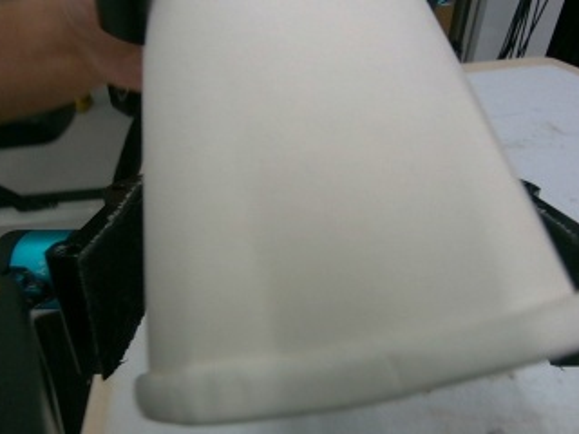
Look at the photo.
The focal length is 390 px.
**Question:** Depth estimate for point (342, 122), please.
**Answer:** 7.3 cm.

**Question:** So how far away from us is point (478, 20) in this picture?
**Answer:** 175.2 cm.

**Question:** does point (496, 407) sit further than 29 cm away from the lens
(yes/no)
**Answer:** No.

